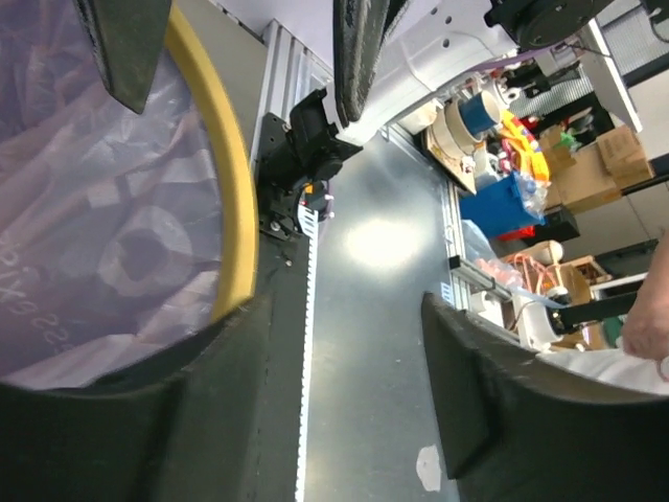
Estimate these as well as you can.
Distance of the surface at (x=405, y=135) from the lens? A rough figure will do.
around 37 in
What's the depth of the surface at (x=379, y=452) in this frame? A rough figure will do.
around 22 in
What's the z-distance of the surface at (x=207, y=469) from the camera? A rough figure will do.
around 3 in
Of the two, the surface at (x=412, y=235) and the surface at (x=475, y=388), which is closest to the camera?
the surface at (x=475, y=388)
